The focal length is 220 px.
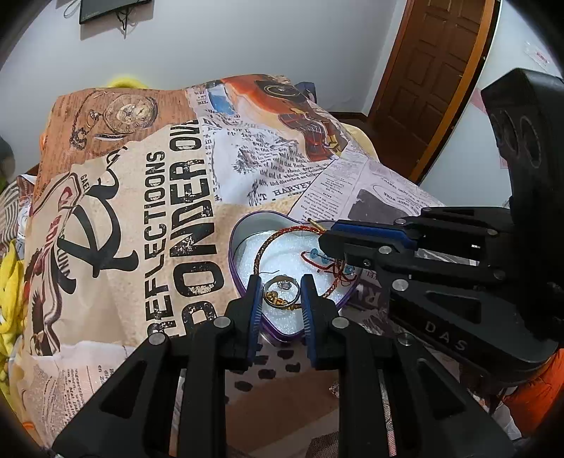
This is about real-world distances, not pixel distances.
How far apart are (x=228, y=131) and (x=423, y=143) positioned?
178.3 cm

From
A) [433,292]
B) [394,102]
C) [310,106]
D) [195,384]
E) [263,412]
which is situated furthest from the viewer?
[394,102]

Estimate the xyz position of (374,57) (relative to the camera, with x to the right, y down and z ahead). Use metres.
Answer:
(0.839, -1.542, 1.390)

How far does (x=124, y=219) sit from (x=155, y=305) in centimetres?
9.6

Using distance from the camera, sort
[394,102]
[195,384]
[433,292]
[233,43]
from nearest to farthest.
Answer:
[195,384] < [433,292] < [233,43] < [394,102]

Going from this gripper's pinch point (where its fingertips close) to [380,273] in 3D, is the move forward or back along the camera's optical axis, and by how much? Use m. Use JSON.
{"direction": "back", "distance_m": 0.036}

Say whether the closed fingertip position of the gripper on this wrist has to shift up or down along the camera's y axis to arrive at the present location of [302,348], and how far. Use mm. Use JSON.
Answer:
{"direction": "down", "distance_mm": 52}

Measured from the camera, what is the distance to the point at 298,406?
10.4cm

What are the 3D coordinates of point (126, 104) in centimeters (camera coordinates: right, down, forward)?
(-34.6, -27.1, 32.6)

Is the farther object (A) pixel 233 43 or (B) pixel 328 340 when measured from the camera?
(A) pixel 233 43

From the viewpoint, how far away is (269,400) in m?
0.10

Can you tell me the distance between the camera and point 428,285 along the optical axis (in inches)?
2.82

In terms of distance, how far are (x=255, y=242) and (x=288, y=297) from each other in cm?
5.2

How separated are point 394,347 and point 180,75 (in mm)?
1388

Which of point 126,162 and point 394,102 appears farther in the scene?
point 394,102

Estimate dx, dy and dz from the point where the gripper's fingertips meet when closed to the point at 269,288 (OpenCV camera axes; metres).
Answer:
(-0.009, 0.007, 0.012)

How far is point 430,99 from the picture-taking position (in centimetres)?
120.8

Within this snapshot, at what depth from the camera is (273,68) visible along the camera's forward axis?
3.832 feet

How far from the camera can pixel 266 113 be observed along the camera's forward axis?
0.46 meters

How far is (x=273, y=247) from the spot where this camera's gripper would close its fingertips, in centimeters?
4.0

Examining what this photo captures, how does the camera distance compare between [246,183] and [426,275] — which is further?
[246,183]

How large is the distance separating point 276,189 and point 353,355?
20.2 centimetres

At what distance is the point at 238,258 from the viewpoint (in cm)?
15.7

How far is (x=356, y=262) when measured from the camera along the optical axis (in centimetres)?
11.6

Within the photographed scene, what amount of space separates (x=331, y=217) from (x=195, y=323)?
160 mm

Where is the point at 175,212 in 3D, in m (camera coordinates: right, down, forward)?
(-0.102, -0.014, 0.188)

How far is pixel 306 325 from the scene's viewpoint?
0.284ft
